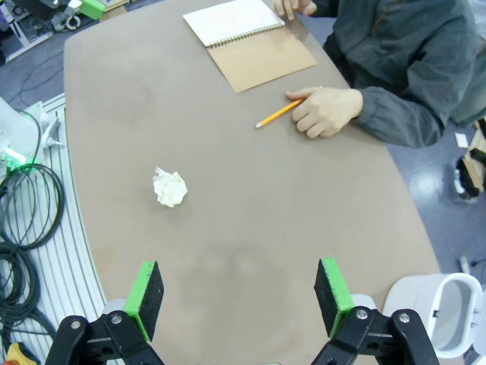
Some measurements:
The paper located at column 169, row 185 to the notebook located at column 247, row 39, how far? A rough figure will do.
38 centimeters
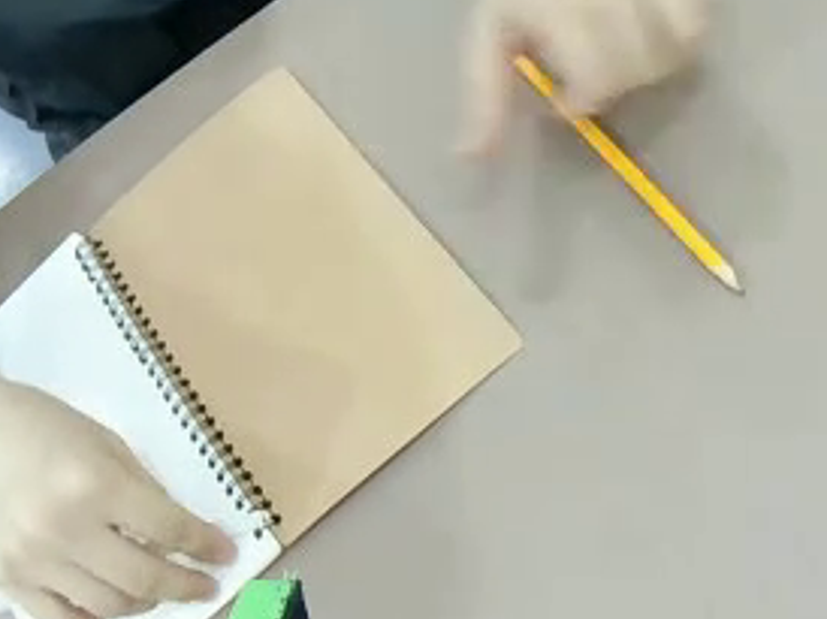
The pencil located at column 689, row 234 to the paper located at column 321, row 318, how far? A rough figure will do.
17 centimeters
